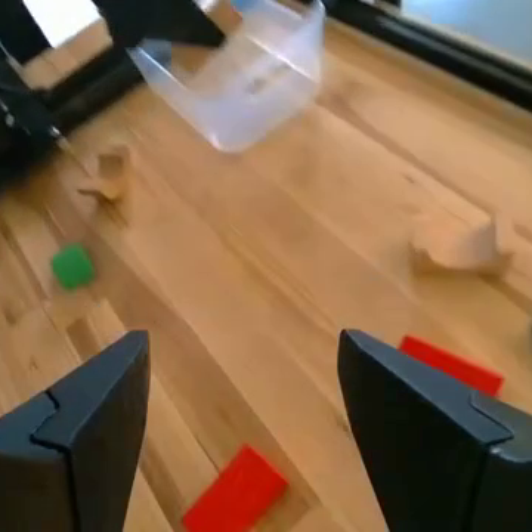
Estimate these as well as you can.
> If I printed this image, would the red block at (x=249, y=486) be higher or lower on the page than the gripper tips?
Lower
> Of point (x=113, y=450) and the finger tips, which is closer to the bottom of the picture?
Point (x=113, y=450)
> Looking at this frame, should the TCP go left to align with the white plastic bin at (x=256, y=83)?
Nope
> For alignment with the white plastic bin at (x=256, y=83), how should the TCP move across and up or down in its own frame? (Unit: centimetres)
Right: 3.3 cm, then up: 5.9 cm
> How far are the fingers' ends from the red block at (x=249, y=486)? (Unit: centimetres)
20.7 cm
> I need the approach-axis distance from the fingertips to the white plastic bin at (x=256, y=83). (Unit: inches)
13.2 in
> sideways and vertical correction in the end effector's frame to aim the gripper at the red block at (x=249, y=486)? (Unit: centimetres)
Right: 1.6 cm, then down: 16.5 cm
